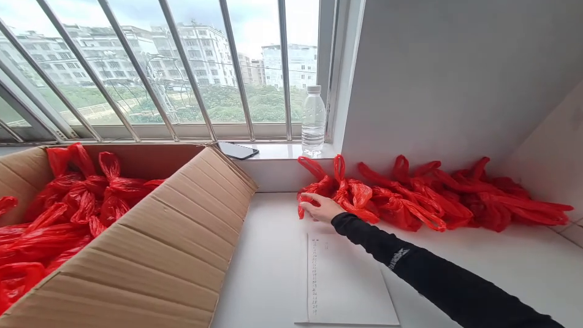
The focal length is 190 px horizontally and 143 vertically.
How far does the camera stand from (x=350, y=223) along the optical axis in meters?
0.322

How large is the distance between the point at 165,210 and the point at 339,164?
1.406 ft

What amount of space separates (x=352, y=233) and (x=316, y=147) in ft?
1.122

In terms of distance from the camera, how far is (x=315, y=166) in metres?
0.554

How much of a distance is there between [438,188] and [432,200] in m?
0.151

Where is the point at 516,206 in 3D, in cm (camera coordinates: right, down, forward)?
(51.8, 12.7, 40.0)

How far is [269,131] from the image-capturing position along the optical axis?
0.784 metres

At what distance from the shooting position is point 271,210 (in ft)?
1.779

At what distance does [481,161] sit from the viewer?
56.9cm

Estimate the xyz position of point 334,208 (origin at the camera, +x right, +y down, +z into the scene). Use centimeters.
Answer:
(8.8, 12.0, 37.7)

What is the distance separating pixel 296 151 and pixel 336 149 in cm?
16.8

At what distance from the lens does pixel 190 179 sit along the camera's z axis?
1.193ft

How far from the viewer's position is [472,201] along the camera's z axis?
49.5cm

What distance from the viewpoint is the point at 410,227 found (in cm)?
43.8

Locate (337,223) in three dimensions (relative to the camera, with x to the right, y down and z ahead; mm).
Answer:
(87, 146, 341)

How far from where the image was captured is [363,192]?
0.462 meters
